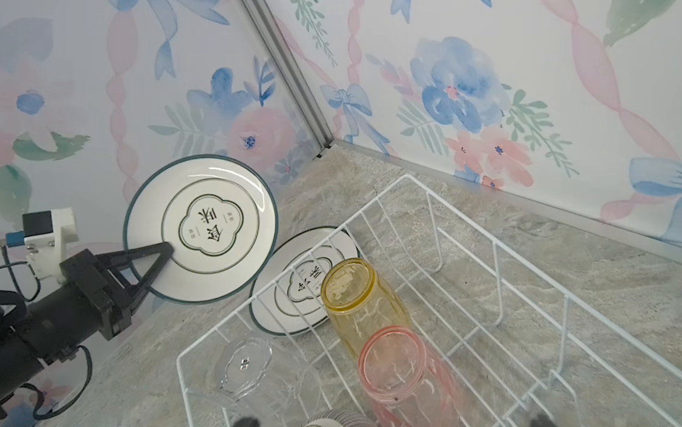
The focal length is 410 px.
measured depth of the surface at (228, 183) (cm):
56
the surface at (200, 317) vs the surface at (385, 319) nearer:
surface at (385, 319)
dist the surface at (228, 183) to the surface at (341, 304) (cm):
23
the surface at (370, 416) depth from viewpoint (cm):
45
